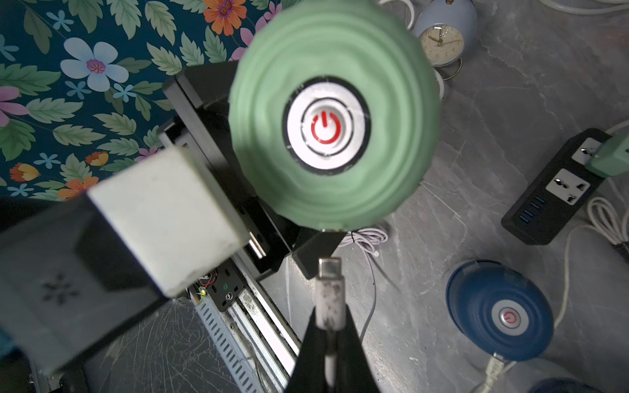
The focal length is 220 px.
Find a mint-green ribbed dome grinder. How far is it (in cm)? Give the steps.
Position in the image: (335, 104)
Opposite edges: (229, 115), (439, 115)
Size in pixels = 439 - 229 = 210 px
Physical size ~ 7.5 cm
Distance = focal length * physical size / size in pixels = 220 * 7.5 / 210 = 7.9 cm
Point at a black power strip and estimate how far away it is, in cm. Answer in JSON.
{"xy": [560, 190], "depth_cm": 28.4}
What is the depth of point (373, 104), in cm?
7.3
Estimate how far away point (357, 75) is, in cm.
7.1
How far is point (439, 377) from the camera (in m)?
0.310
